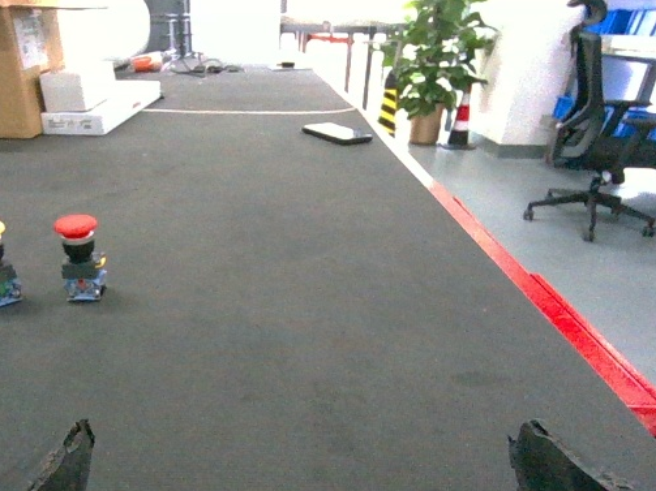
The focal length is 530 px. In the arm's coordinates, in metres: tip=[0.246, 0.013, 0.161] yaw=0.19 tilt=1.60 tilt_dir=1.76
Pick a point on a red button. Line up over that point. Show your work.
Red button: at (73, 227)
Where the gripper would land: below the picture
Gap right in the picture ≈ -0.174 m
Gap up in the picture ≈ 0.375 m
Picture right, in the arm's axes = (cos(yaw), sin(yaw)) = (cos(0.19), sin(0.19)) = (0.982, 0.189)
Picture up, in the arm's axes = (-sin(yaw), cos(yaw)) = (-0.189, 0.982)
Move = gap right × picture right + gap up × picture up = -0.174 × (0.982, 0.189) + 0.375 × (-0.189, 0.982) = (-0.242, 0.335) m
Goal = tip + move = (0.246, 0.013) + (-0.242, 0.335) = (0.004, 0.348) m
Distance to move = √((-0.242)² + 0.335²) = 0.413 m
Lined up before the move (within 0.02 m)? 0.413 ≥ 0.02, so no
